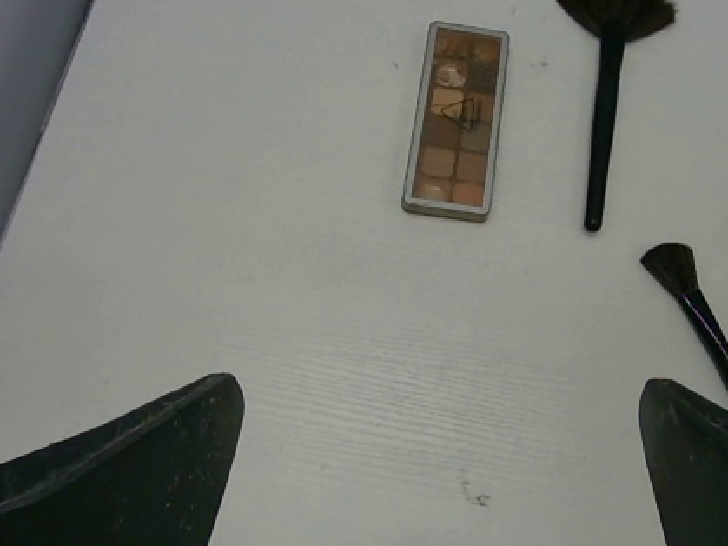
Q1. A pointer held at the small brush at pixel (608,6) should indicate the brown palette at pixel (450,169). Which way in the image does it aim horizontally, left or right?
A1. left

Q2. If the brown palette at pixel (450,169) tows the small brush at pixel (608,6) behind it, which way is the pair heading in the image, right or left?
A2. left

